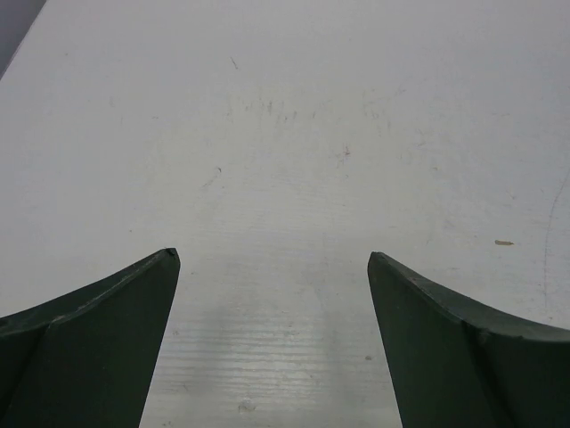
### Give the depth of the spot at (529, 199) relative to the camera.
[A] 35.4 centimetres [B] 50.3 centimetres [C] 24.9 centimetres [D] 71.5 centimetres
[C] 24.9 centimetres

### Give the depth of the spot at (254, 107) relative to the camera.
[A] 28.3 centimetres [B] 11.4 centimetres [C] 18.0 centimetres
[A] 28.3 centimetres

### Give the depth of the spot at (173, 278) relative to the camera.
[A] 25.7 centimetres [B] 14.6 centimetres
[B] 14.6 centimetres

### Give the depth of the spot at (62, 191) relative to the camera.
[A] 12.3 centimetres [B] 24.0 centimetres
[B] 24.0 centimetres

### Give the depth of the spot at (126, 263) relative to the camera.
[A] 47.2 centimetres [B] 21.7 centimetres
[B] 21.7 centimetres

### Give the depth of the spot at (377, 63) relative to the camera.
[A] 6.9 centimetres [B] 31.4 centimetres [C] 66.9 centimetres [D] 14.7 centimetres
[B] 31.4 centimetres

